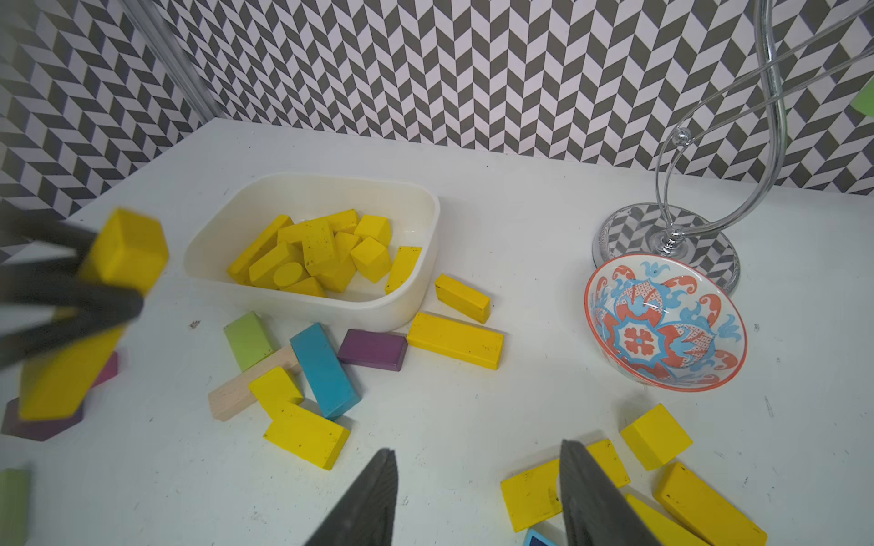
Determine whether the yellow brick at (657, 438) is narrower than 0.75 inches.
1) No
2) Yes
1
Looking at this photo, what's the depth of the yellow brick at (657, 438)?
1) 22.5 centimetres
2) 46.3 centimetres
1
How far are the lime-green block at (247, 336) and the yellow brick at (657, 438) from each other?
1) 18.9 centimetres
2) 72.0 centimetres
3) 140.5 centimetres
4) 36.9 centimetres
4
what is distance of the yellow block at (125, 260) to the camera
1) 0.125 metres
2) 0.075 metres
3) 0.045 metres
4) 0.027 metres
1
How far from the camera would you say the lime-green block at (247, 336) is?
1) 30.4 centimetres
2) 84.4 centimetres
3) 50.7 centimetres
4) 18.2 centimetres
1
